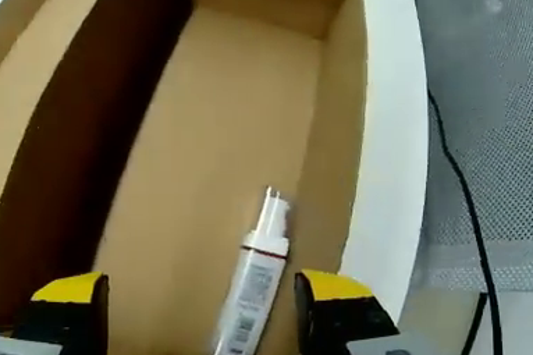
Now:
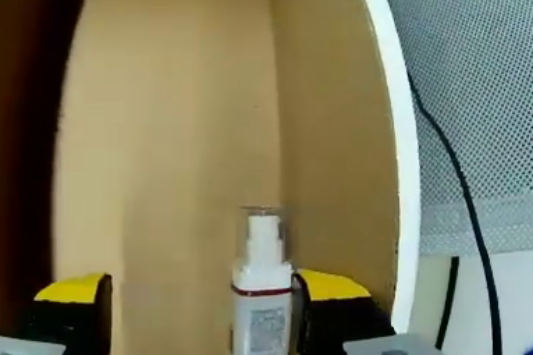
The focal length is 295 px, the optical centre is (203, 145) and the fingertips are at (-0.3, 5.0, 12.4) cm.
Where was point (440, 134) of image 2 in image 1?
[460, 176]
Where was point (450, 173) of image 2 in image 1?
[464, 211]
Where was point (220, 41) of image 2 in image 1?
[277, 76]
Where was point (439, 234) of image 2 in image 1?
[452, 269]
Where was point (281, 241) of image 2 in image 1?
[285, 221]
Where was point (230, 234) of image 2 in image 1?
[250, 213]
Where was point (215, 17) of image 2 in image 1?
[277, 58]
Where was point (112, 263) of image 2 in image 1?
[159, 227]
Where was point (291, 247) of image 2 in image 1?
[291, 230]
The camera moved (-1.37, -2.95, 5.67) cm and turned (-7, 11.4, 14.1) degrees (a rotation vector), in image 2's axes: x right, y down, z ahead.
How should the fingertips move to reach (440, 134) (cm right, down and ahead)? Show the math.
Match in image 1: (460, 176)
Lens distortion: too large to triangulate
Depth ≈ 17.7 cm
Right of the camera ≈ 18.7 cm
Down from the camera ≈ -0.9 cm
Offset = (right, down, depth) - fingertips = (18.7, -0.9, 17.7) - (-0.3, 5.0, 12.4) = (19.0, -5.9, 5.3) cm
If I closed now, would that point be between the fingertips? no
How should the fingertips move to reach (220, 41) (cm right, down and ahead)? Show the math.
Match in image 1: (277, 76)
Lens distortion: too large to triangulate
Depth ≈ 16.9 cm
Right of the camera ≈ 1.0 cm
Down from the camera ≈ -6.3 cm
Offset = (right, down, depth) - fingertips = (1.0, -6.3, 16.9) - (-0.3, 5.0, 12.4) = (1.3, -11.3, 4.5) cm
If I closed now, would that point be between the fingertips? no
